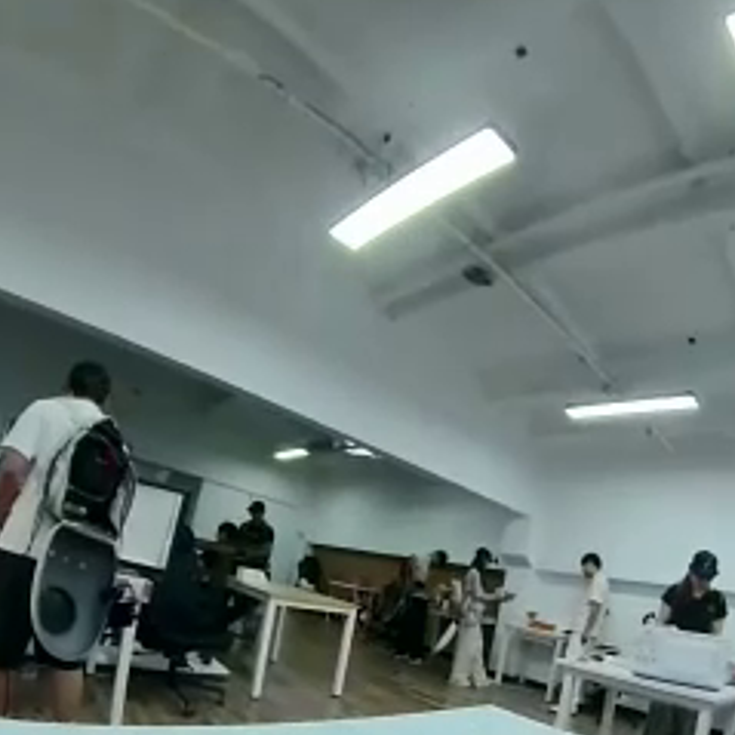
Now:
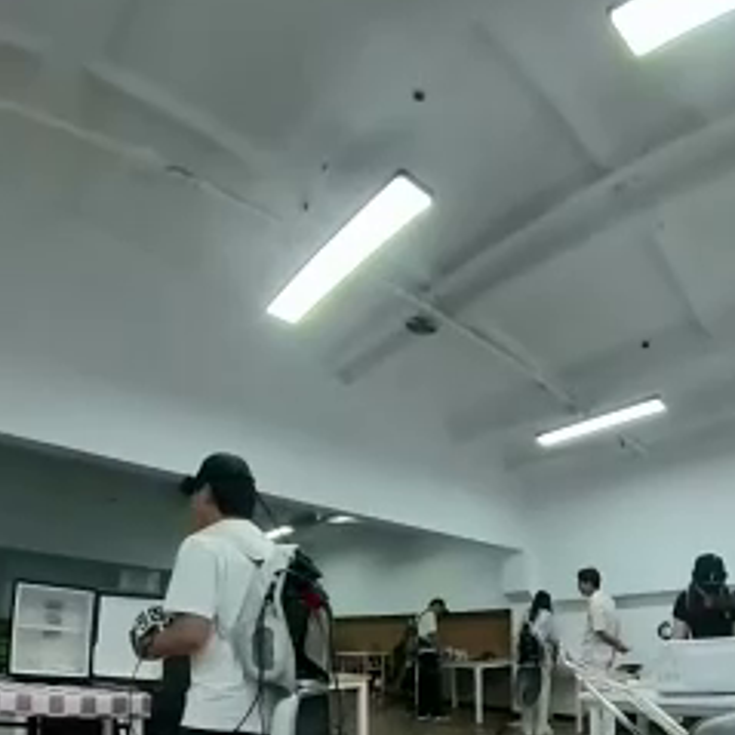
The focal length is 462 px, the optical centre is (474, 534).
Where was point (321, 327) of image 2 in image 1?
[378, 259]
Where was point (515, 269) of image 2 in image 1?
[580, 239]
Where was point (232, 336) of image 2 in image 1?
[287, 253]
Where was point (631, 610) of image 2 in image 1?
[624, 596]
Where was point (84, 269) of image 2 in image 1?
[154, 160]
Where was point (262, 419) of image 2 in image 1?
[300, 339]
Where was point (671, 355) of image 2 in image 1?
[715, 356]
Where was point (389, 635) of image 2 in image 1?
[382, 572]
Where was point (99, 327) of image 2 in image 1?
[159, 220]
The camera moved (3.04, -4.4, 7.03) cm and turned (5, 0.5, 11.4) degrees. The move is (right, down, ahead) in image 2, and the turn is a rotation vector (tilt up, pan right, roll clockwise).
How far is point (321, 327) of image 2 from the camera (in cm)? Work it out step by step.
Match in image 1: (378, 259)
Lens distortion: too large to triangulate
Depth ≈ 350.2 cm
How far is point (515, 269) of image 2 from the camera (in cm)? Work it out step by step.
Match in image 1: (580, 239)
Lens distortion: too large to triangulate
Depth ≈ 275.5 cm
